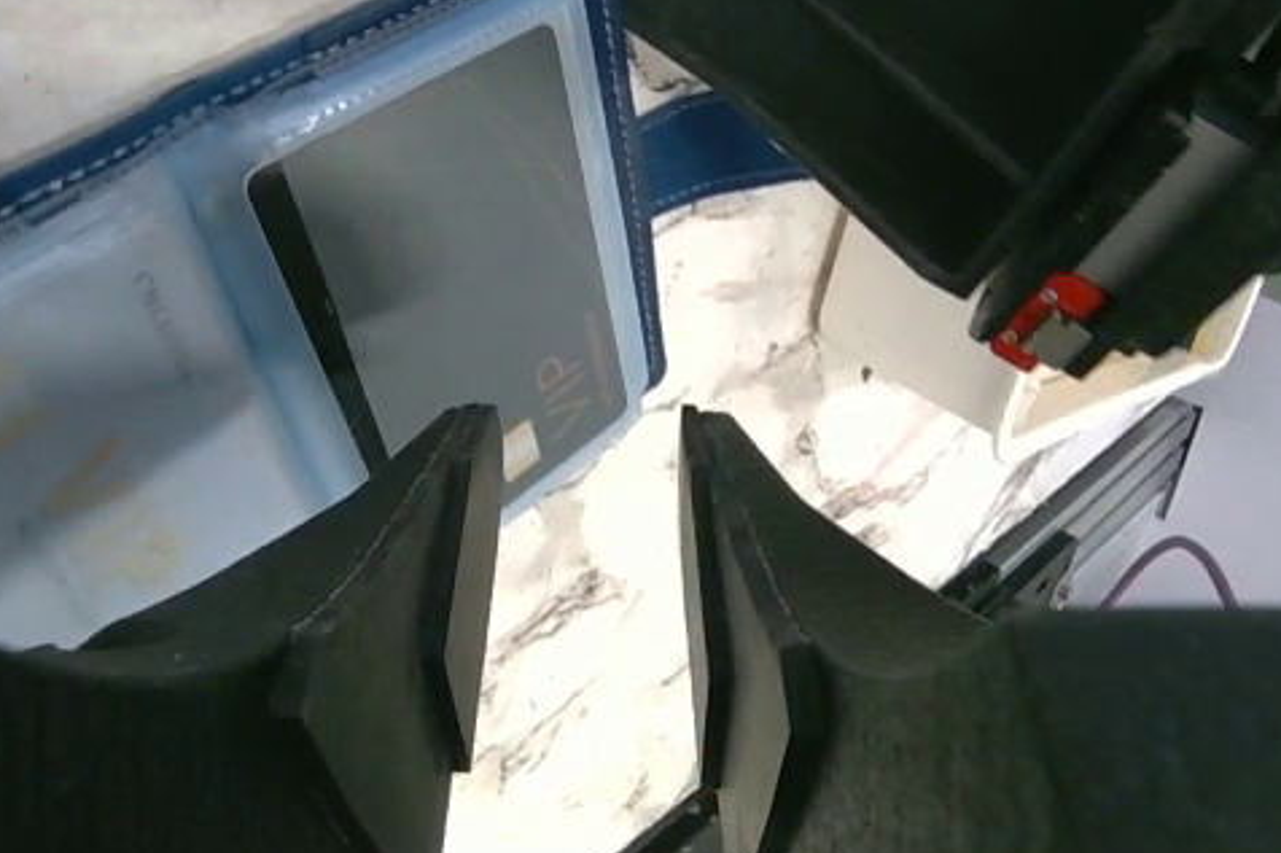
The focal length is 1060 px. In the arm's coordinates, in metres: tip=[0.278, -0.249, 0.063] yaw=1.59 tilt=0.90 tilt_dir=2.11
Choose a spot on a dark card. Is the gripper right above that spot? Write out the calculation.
Dark card: at (466, 248)
Spot straight below the gripper: (427, 347)
Gap right in the picture ≈ 0.009 m
Gap up in the picture ≈ 0.015 m
Picture right, in the arm's axes = (cos(yaw), sin(yaw)) = (cos(1.59), sin(1.59)) = (-0.019, 1.000)
Picture up, in the arm's axes = (-sin(yaw), cos(yaw)) = (-1.000, -0.019)
Move = gap right × picture right + gap up × picture up = 0.009 × (-0.019, 1.000) + 0.015 × (-1.000, -0.019) = (-0.015, 0.009) m
New position = tip + move = (0.278, -0.249) + (-0.015, 0.009) = (0.263, -0.240) m
Length of the move = √((-0.015)² + 0.009²) = 0.017 m
Lined up (within 0.02 m)? 0.017 < 0.02, so yes
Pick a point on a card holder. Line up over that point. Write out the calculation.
Card holder: at (440, 1)
Spot straight below the gripper: (427, 347)
Gap right in the picture ≈ 0.012 m
Gap up in the picture ≈ 0.053 m
Picture right, in the arm's axes = (cos(yaw), sin(yaw)) = (cos(1.59), sin(1.59)) = (-0.019, 1.000)
Picture up, in the arm's axes = (-sin(yaw), cos(yaw)) = (-1.000, -0.019)
Move = gap right × picture right + gap up × picture up = 0.012 × (-0.019, 1.000) + 0.053 × (-1.000, -0.019) = (-0.053, 0.011) m
New position = tip + move = (0.278, -0.249) + (-0.053, 0.011) = (0.225, -0.238) m
Length of the move = √((-0.053)² + 0.011²) = 0.054 m
Already lined up (within 0.02 m)? 0.054 ≥ 0.02, so no
